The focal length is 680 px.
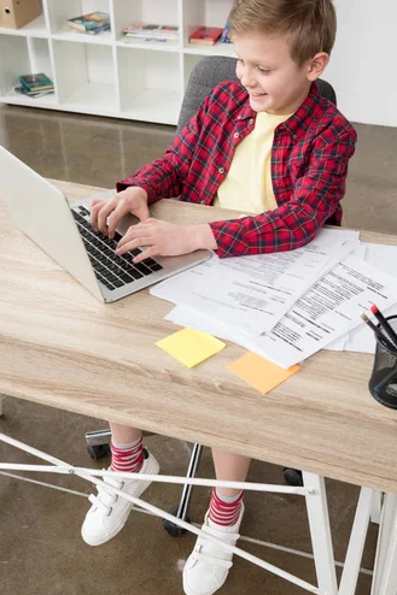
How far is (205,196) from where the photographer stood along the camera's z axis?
1.57m

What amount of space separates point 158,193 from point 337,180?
397mm

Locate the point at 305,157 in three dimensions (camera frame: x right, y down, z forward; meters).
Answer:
(0.22, -0.29, 1.40)

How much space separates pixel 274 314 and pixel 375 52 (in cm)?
290

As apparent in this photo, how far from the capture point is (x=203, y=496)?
69.0 inches

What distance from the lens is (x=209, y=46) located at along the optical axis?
11.4ft

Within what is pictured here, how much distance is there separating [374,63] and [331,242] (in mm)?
2629

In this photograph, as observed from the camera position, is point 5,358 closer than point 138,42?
Yes

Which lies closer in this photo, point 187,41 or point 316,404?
point 316,404

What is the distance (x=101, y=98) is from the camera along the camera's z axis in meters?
3.99

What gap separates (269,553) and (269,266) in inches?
30.5

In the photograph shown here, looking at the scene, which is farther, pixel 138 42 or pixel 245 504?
pixel 138 42

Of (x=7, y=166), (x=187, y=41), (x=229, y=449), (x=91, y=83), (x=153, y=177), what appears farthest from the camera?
(x=91, y=83)

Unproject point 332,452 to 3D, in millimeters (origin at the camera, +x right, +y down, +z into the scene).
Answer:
(175, 203, 885)

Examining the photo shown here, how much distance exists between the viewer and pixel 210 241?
4.08 feet

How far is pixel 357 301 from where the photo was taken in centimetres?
113

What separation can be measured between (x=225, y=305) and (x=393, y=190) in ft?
7.59

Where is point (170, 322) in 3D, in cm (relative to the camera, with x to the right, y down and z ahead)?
(-4, 4, 110)

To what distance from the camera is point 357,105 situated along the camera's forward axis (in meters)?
3.74

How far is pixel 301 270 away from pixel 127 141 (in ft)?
8.65

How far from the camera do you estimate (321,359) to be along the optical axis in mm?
1018

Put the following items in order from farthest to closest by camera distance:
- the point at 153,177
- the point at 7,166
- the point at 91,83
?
the point at 91,83 > the point at 153,177 > the point at 7,166

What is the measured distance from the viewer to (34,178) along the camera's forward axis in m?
1.07
